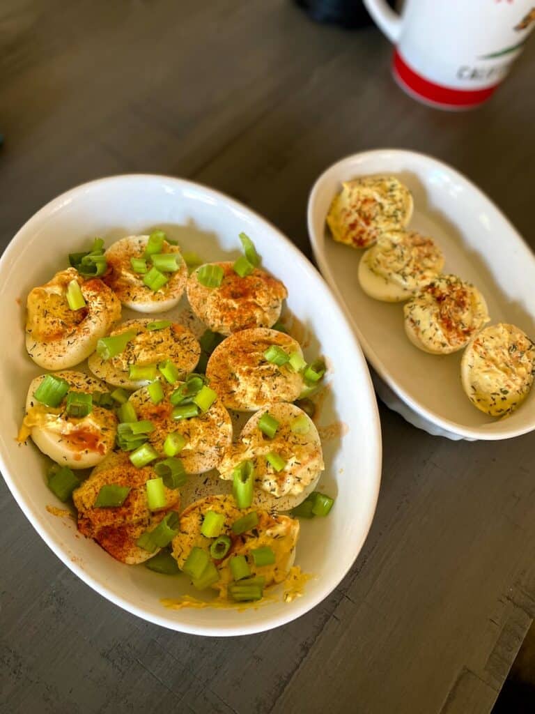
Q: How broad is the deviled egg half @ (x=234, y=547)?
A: 4.4 centimeters.
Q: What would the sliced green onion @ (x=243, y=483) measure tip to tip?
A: 2.1 centimeters.
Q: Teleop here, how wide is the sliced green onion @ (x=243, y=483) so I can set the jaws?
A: 1.0 centimeters.
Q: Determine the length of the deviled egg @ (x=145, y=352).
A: 5.3 centimeters.
